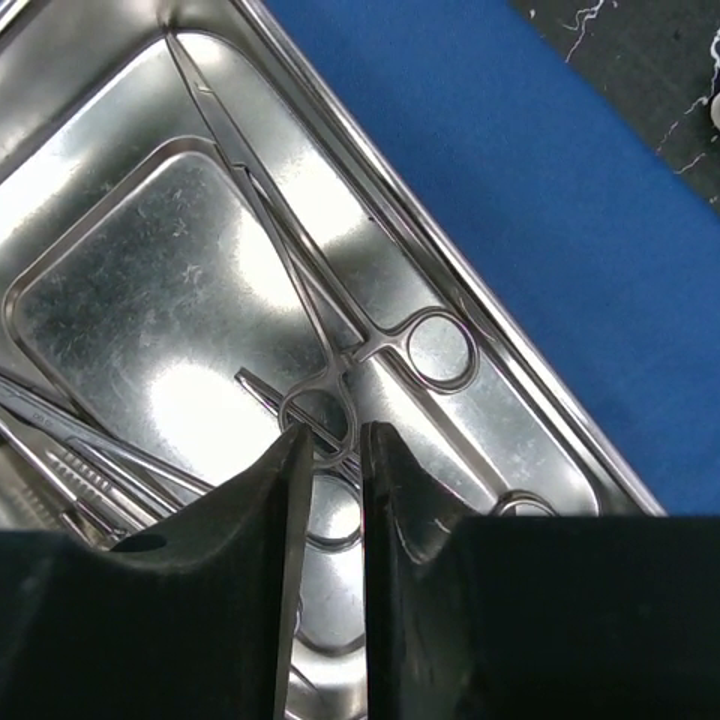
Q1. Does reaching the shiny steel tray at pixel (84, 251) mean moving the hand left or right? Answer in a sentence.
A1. To center on the shiny steel tray at pixel (84, 251), the arm must translate left.

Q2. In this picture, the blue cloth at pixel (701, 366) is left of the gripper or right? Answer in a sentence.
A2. The side of the gripper that the blue cloth at pixel (701, 366) is on is the right.

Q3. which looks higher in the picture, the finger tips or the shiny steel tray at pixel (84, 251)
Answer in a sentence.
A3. The shiny steel tray at pixel (84, 251) is higher in the picture.

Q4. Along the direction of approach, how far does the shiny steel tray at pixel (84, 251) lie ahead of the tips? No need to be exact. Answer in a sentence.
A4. The shiny steel tray at pixel (84, 251) lies ahead of the gripper tips, along the gripper axis, by 7 cm.

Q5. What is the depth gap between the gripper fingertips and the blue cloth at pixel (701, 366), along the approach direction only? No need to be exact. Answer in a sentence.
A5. Along where the gripper points, the separation between its tips and the blue cloth at pixel (701, 366) is 4 cm.

